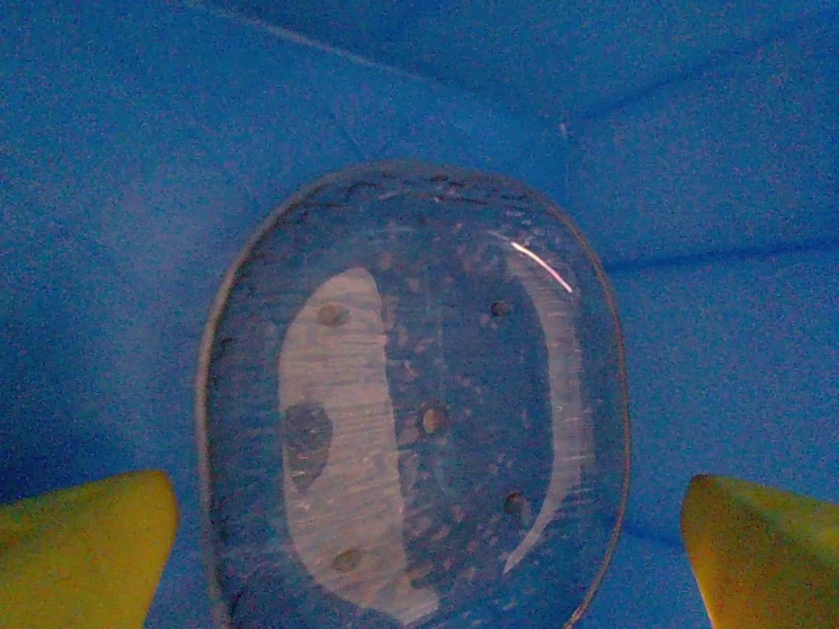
**Need depth of the bin at pixel x=197, y=157 from the camera.
(1) 244 millimetres
(2) 118 millimetres
(3) 57 millimetres
(4) 28 millimetres**
(2)

**What's the planar correction from the current tool axis to the bin at pixel x=197, y=157?
(1) left: 54 millimetres; down: 51 millimetres
(2) right: 54 millimetres; up: 51 millimetres
(3) right: 54 millimetres; down: 51 millimetres
(4) left: 54 millimetres; up: 51 millimetres**
(4)

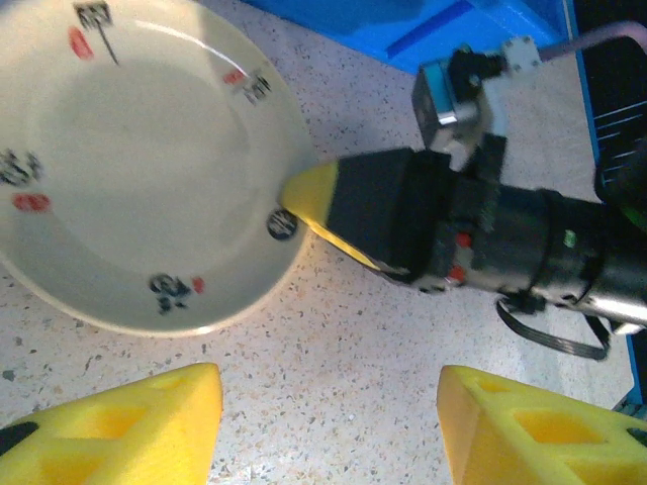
**Need depth of the plastic bin at pixel x=425, y=30 from the camera.
(1) 87 millimetres
(2) 437 millimetres
(3) 255 millimetres
(4) 149 millimetres**
(3)

**What's the planar correction from the current tool axis to the cream plate at pixel x=143, y=172?
(1) right: 86 millimetres; up: 20 millimetres
(2) left: 86 millimetres; up: 20 millimetres**
(2)

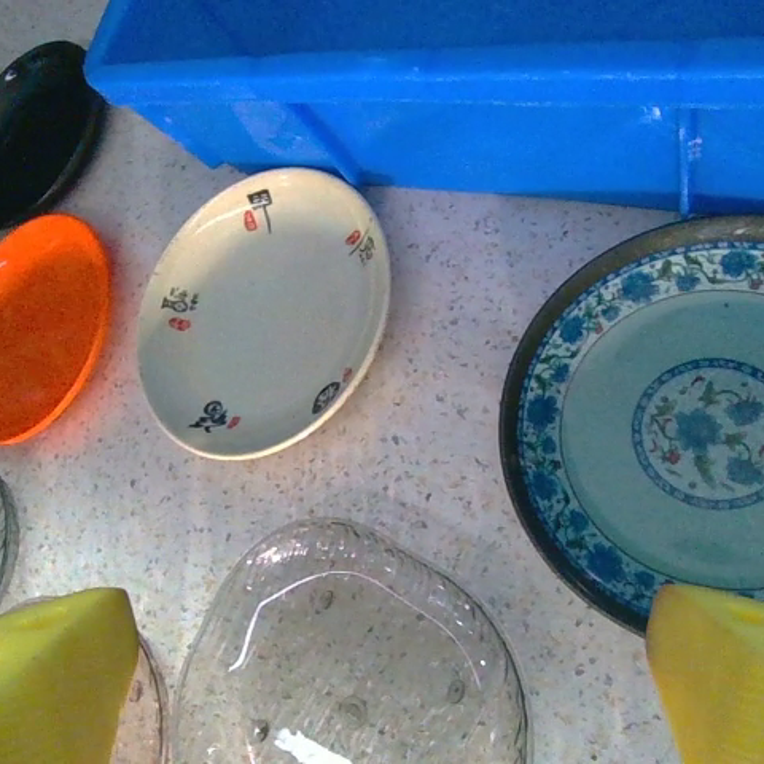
**Need depth of the blue-patterned plate at pixel x=704, y=424 from the camera.
(1) 219 millimetres
(2) 355 millimetres
(3) 135 millimetres
(4) 575 millimetres**
(1)

**What's the planar correction from the current tool axis to the plastic bin at pixel x=508, y=78?
(1) right: 35 millimetres; up: 73 millimetres
(2) right: 35 millimetres; down: 73 millimetres
(3) left: 35 millimetres; up: 73 millimetres
(4) left: 35 millimetres; down: 73 millimetres**
(1)

